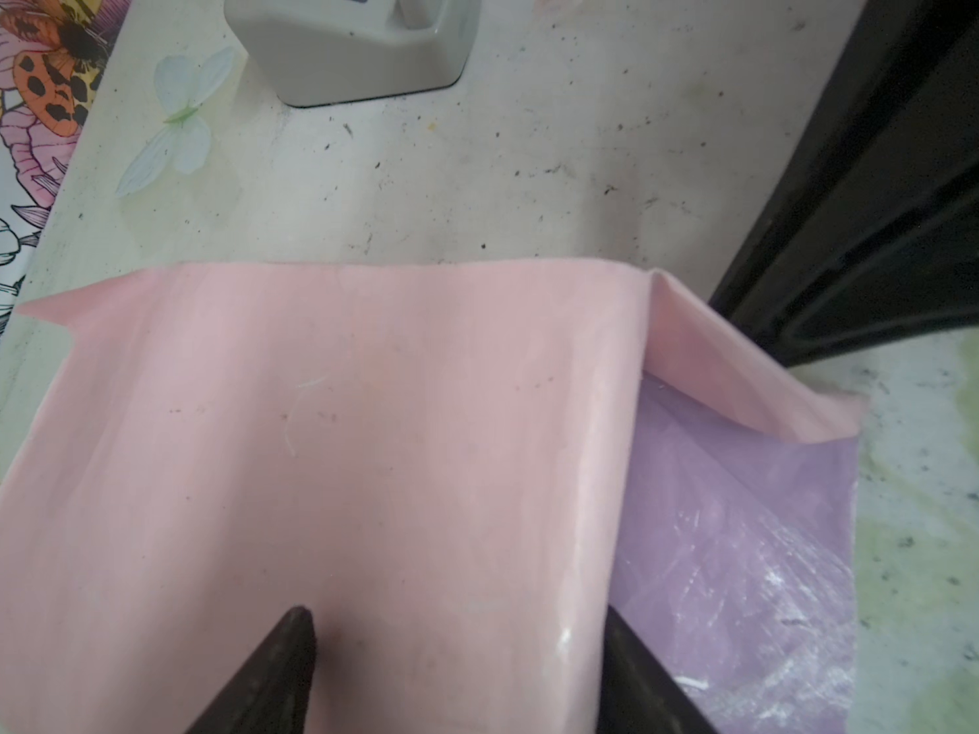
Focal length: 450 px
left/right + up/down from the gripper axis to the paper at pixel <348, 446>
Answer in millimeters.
In gripper coordinates, pointing the fingers straight at the paper at pixel <348, 446> calls for a shift of 23mm left and 29mm up.
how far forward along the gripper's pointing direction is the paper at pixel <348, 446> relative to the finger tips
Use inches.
Approx. 1.0in.
